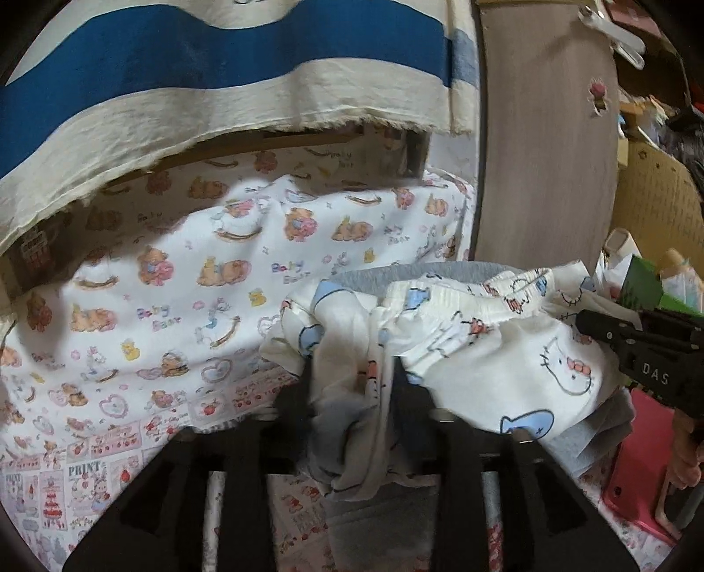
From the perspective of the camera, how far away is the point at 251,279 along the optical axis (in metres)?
0.227

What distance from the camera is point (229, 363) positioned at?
23.9cm

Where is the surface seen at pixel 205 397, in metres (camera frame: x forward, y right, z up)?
(0.218, -0.139, -0.099)

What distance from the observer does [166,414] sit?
0.638ft

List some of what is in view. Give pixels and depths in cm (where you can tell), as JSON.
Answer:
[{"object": "blue-and-cream striped cloth", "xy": [220, 79], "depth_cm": 15.2}, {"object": "bear-print sheet", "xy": [198, 272], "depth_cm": 19.4}, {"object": "grey garment", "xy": [395, 271]}]

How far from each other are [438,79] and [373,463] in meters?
0.276

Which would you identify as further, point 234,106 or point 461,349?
point 234,106

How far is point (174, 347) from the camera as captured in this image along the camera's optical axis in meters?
0.199

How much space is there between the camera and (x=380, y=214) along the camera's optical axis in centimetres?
27.7

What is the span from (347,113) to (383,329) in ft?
0.494

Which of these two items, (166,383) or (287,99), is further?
(166,383)

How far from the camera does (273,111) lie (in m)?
0.194

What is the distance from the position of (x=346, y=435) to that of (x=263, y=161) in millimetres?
307

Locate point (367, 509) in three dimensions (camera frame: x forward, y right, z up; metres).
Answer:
(0.103, 0.008, -0.108)

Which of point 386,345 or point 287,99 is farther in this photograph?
point 287,99

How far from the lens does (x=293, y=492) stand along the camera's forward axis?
0.149 meters

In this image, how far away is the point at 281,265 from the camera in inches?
9.32

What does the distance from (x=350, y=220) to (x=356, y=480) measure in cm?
22.3
